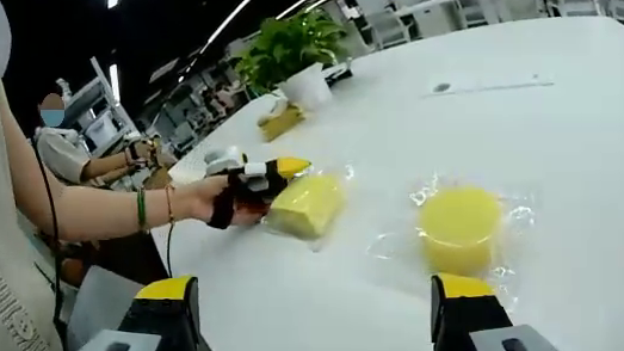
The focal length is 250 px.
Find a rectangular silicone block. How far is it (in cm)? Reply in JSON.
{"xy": [308, 205], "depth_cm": 30.9}
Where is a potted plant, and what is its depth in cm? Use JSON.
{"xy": [294, 60], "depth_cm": 70.5}
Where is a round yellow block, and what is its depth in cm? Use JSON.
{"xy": [459, 229], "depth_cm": 17.4}
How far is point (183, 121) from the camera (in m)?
5.08
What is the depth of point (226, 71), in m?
4.99
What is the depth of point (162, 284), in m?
0.09
